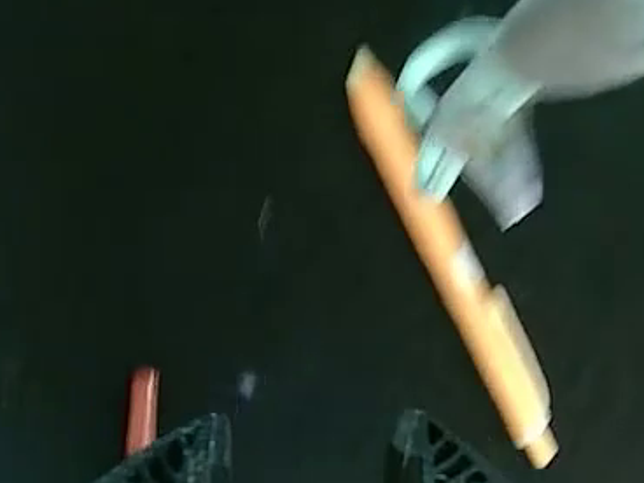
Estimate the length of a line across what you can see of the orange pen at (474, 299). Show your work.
Physical size: about 15.6 cm
Edges: (354, 60), (553, 455)
Apparent size = sqrt((553 - 354)^2 + (455 - 60)^2) = 442 px
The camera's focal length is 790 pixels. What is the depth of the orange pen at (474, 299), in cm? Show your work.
Distance = focal length * physical size / apparent size = 790 * 15.6 / 442 = 27.9 cm
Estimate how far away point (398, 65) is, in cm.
27.3
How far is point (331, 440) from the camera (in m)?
0.28
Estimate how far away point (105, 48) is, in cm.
26.7
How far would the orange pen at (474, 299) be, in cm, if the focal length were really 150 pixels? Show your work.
Distance = focal length * physical size / apparent size = 150 * 15.6 / 442 = 5.3 cm
